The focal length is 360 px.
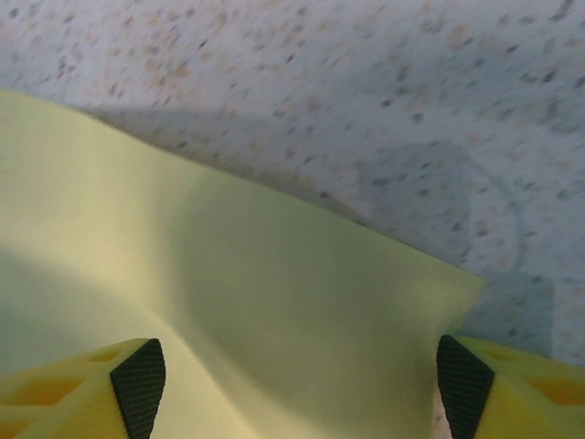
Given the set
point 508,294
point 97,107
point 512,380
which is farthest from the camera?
point 97,107

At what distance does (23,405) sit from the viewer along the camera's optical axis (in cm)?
6.1

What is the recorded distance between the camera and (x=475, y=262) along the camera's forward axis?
8.9 centimetres

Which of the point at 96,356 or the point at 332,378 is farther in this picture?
the point at 332,378

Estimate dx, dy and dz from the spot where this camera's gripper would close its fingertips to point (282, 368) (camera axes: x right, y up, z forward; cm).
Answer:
(-0.5, -0.9, 1.4)

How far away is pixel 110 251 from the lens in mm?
122

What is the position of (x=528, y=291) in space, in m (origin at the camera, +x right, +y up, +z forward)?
(0.057, -0.017, 0.086)

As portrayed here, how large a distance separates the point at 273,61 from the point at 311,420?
0.343ft

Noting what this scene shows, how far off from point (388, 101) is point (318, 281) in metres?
0.05

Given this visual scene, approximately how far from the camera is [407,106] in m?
0.09

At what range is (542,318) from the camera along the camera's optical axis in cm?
8.6

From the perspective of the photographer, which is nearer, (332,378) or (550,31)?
(550,31)

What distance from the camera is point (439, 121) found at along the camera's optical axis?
0.09 meters

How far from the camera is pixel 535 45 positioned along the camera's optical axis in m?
0.08

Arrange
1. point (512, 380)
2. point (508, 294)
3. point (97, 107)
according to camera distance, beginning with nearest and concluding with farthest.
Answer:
point (512, 380) < point (508, 294) < point (97, 107)

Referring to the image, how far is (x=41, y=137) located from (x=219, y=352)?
9.8 cm

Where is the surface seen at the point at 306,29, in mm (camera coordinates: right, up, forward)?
(3, 52, 95)

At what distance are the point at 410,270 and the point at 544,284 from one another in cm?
3.1

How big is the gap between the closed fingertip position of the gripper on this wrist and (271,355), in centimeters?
1.8

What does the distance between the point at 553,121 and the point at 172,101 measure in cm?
10.2

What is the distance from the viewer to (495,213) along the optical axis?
0.09 m

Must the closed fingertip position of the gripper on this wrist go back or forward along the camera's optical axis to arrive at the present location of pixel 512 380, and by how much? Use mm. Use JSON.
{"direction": "back", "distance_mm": 28}

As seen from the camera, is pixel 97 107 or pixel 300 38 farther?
pixel 97 107

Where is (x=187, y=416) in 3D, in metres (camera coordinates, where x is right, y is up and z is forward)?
(-0.036, -0.065, 0.119)

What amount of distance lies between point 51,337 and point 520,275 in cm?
15.7

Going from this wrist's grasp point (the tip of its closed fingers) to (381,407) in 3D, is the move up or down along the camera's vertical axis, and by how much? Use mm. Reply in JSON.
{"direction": "down", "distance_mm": 17}

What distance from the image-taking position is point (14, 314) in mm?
138
